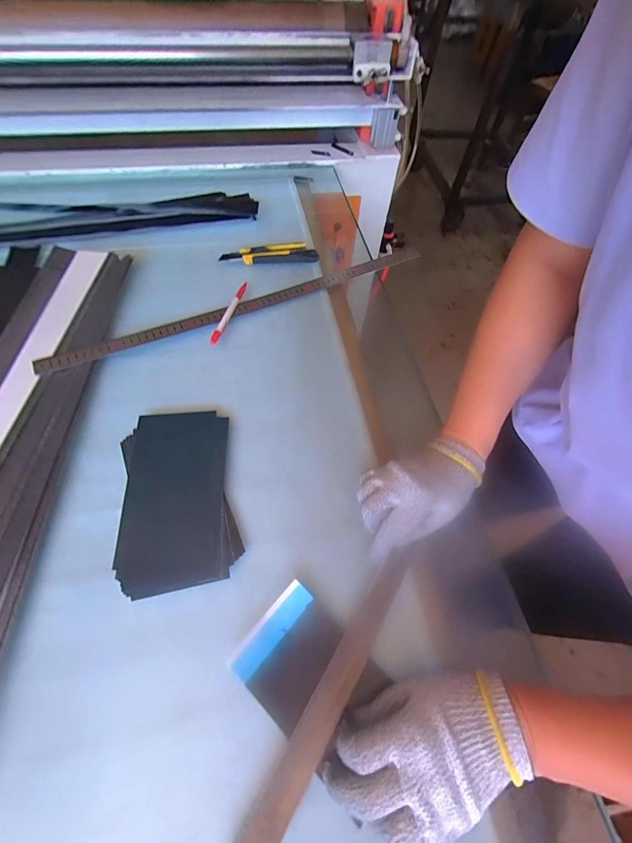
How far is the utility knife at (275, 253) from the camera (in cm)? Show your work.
Edge pixels: (218, 258), (318, 255)
Actual span parallel to the image plane ≈ 17.3 cm
Span in the image = √((318 − 218)² + (258 − 255)²) = 100 px
Focal length ≈ 350 px
Depth = focal length × actual span / span in the image = 350 × 17.3 / 100 = 60.5 cm
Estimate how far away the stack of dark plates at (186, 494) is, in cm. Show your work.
Edge pixels: (178, 412), (178, 591)
Actual span parallel to the image plane ≈ 20.1 cm
Span in the image = 591 − 412 = 179 px
Depth = focal length × actual span / span in the image = 350 × 20.1 / 179 = 39.3 cm
